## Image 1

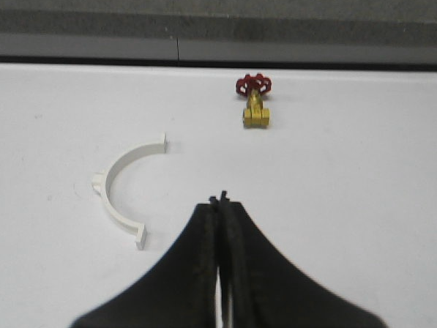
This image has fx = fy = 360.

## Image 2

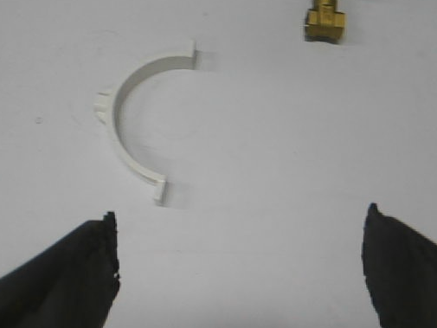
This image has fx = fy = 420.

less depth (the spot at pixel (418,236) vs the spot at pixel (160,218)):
spot at pixel (418,236)
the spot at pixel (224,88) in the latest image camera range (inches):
15.2
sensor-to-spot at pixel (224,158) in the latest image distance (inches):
14.3
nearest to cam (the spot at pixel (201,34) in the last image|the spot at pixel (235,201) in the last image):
spot at pixel (235,201) in the last image
